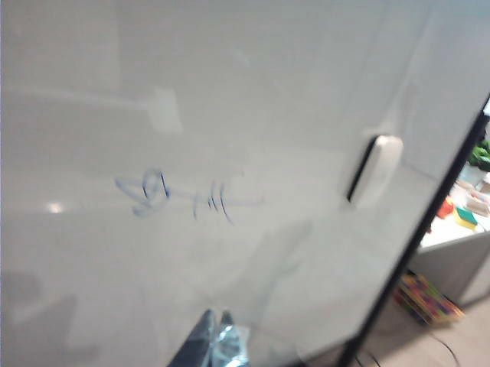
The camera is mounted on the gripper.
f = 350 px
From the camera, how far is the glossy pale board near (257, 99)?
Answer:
0.398 m
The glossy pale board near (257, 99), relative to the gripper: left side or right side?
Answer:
Right
